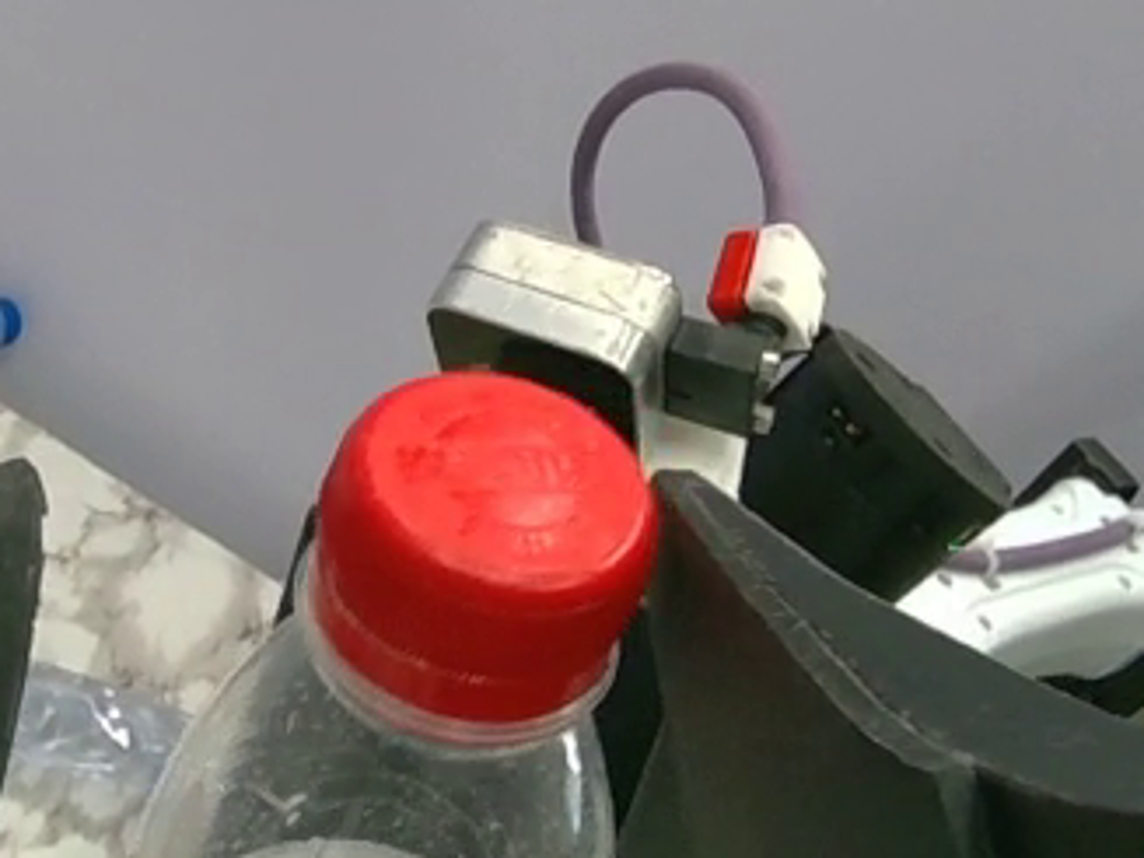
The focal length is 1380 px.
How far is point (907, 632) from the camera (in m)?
0.10
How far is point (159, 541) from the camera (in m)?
0.80
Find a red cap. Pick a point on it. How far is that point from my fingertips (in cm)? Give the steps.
Where the fingertips would meet: at (341, 499), depth ≈ 14.9 cm
Red cap: at (488, 516), depth ≈ 12.6 cm
Ahead = object depth − fingertip depth = 12.6 − 14.9 = -2.3 cm
Right of the fingertips ≈ 1.4 cm
Down from the fingertips ≈ -0.1 cm
Straight-line distance = √(ahead² + right² + down²) = √((-2.3)² + 1.4² + (-0.1)²) = 2.7 cm
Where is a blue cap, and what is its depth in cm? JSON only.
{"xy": [8, 323], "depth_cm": 82.0}
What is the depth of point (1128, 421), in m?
0.75
